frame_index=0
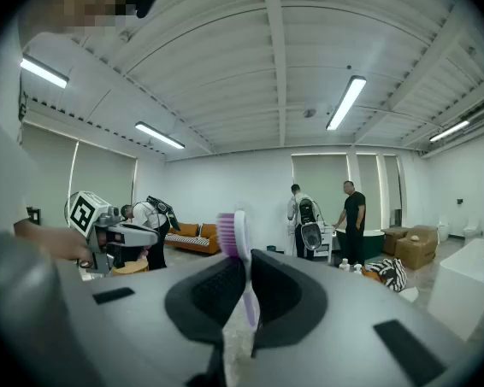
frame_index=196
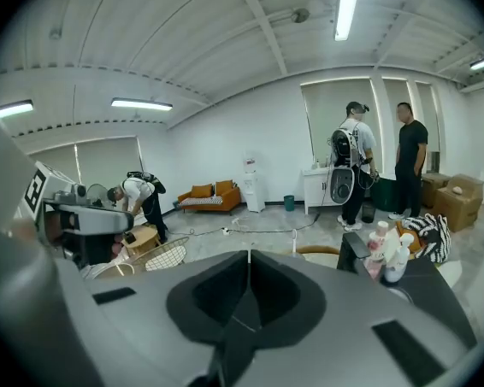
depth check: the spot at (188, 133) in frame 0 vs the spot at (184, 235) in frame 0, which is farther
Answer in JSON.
{"answer": "spot at (184, 235) in frame 0"}

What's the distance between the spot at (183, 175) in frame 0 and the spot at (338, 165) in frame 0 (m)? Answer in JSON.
{"answer_m": 4.38}

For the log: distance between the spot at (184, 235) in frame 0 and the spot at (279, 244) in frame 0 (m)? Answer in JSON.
{"answer_m": 2.45}

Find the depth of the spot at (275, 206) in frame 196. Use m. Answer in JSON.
{"answer_m": 2.83}

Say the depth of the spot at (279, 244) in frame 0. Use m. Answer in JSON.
{"answer_m": 2.91}

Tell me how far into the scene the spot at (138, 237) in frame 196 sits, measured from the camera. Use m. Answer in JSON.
{"answer_m": 1.50}

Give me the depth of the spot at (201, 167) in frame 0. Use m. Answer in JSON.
{"answer_m": 3.65}

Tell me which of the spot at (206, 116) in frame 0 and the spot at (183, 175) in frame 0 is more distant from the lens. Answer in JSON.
{"answer": "spot at (183, 175) in frame 0"}

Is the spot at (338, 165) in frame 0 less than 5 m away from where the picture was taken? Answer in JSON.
{"answer": true}

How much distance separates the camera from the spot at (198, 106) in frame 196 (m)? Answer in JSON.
{"answer_m": 2.78}

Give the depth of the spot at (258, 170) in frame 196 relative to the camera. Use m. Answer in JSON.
{"answer_m": 2.82}

